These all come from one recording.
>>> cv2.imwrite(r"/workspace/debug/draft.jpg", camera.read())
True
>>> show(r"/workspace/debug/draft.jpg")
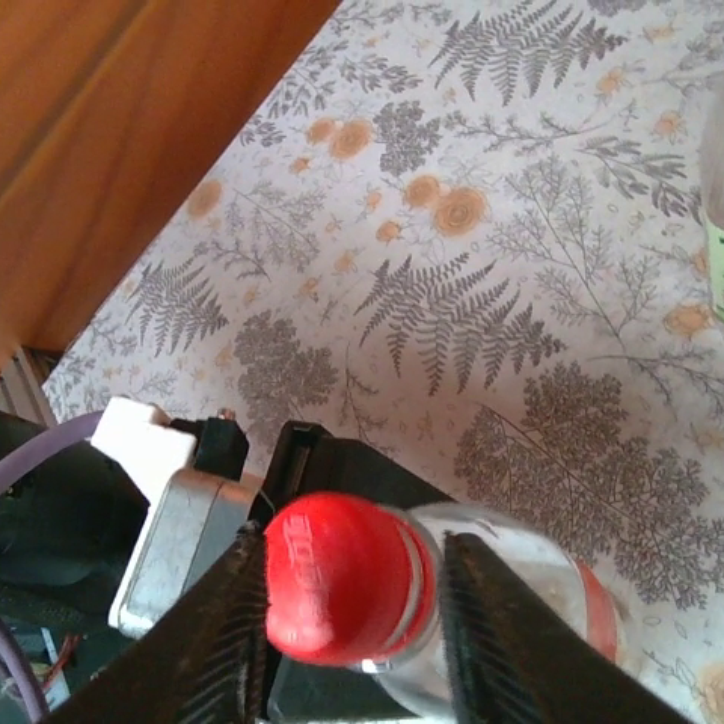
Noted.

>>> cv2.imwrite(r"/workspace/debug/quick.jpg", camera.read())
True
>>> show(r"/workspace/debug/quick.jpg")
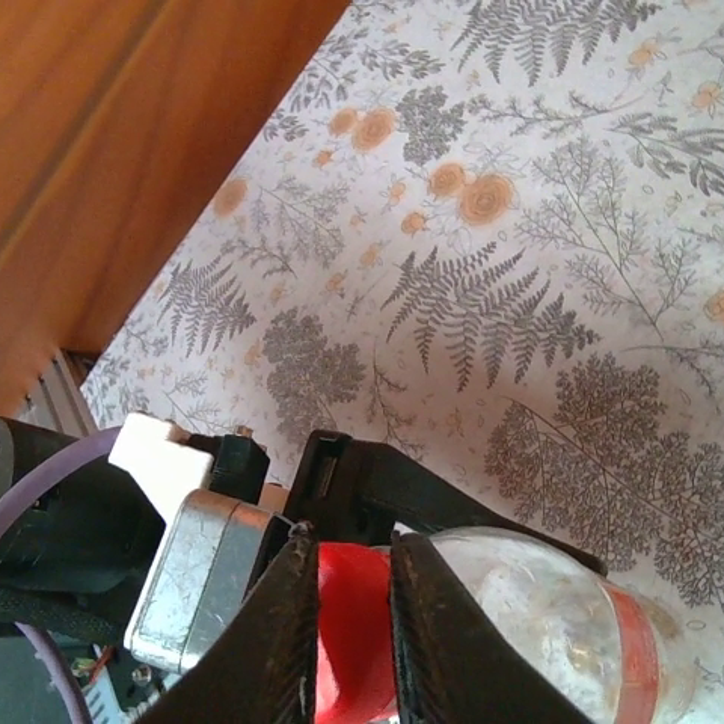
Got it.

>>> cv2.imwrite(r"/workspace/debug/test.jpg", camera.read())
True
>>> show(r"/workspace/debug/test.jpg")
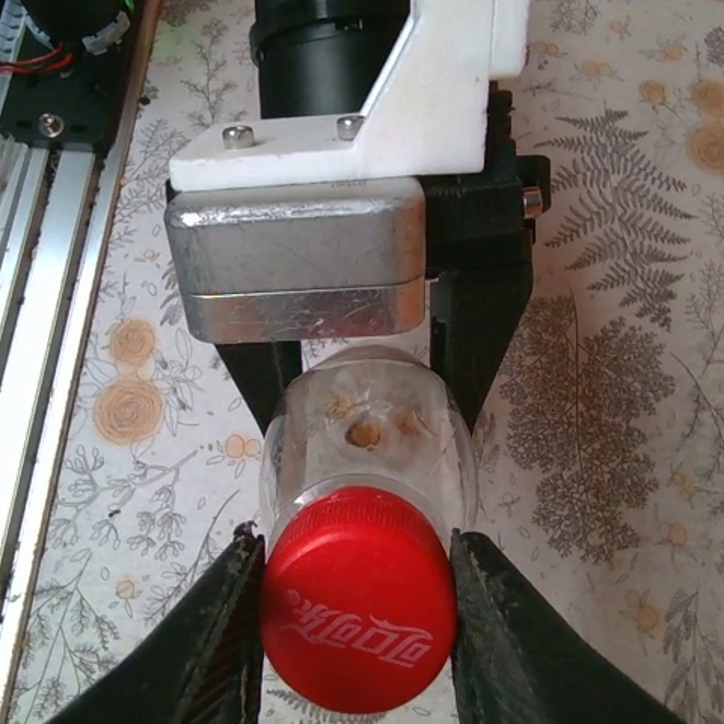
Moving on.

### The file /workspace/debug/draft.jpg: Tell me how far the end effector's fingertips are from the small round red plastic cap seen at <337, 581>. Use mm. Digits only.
7

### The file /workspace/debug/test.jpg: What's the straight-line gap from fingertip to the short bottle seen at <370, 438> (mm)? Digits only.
29

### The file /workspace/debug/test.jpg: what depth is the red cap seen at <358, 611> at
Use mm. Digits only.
87

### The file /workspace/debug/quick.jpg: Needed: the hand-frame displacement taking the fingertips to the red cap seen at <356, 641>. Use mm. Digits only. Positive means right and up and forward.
1, -14, -4

